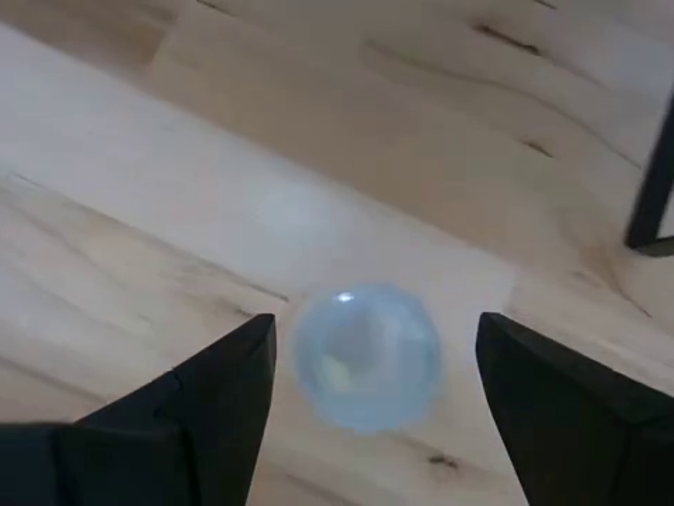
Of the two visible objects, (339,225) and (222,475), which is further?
(339,225)

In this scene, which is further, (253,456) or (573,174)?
(573,174)

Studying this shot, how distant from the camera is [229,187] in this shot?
15.7 cm

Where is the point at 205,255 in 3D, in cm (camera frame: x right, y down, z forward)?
(-4.4, 0.1, 15.4)

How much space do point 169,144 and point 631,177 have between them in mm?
172

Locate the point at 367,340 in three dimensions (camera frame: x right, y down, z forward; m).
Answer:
(0.010, 0.030, 0.158)

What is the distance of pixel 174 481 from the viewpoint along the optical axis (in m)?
0.055

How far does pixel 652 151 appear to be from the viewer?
0.582 ft

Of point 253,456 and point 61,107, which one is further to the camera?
point 61,107

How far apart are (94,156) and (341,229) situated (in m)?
0.087

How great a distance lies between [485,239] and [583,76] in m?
0.077

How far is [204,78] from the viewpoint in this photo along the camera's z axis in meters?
0.160

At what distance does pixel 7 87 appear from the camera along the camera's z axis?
0.497ft

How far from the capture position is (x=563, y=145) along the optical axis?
173mm

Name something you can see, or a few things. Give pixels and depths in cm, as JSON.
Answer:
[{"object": "bottle", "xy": [365, 356], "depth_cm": 15.7}]

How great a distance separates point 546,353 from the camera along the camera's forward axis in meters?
0.082

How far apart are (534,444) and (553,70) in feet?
0.491

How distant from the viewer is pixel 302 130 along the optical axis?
162 mm
